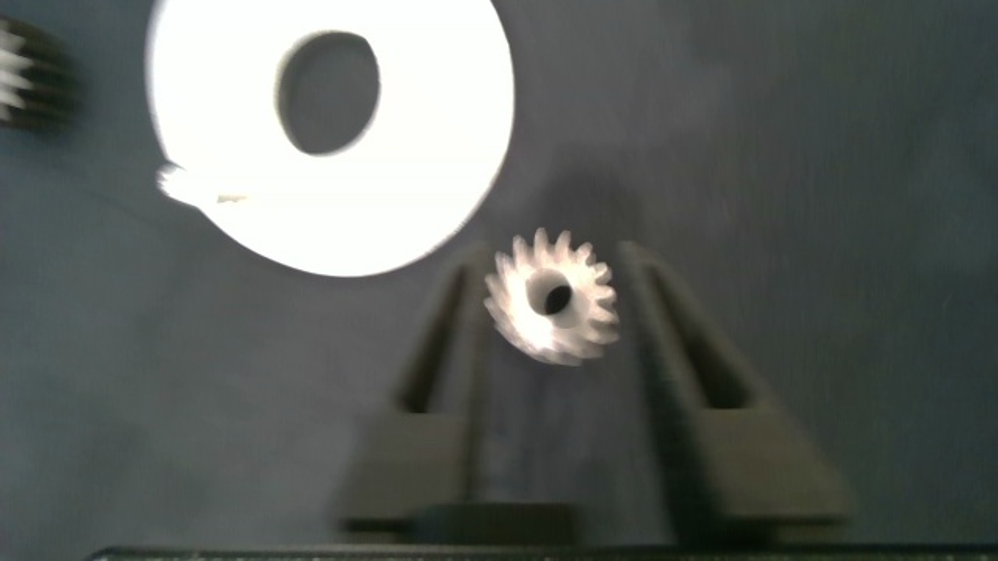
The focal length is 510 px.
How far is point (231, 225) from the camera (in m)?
0.203
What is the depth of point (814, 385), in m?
0.187
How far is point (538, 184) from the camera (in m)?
0.190
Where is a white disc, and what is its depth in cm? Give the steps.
Location: (348, 211)
Opposite edges: (159, 137), (507, 137)
Size in pixels = 507 - 159 = 348 px
Actual size ≈ 14.0 cm
Depth = focal length × actual size / size in pixels = 510 × 14.0 / 348 = 20.5 cm
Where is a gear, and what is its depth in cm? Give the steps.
Location: (555, 334)
Opposite edges: (513, 250), (600, 354)
Size in pixels = √((600 - 513)² + (354 - 250)²) = 136 px
Actual size ≈ 3.6 cm
Depth = focal length × actual size / size in pixels = 510 × 3.6 / 136 = 13.5 cm
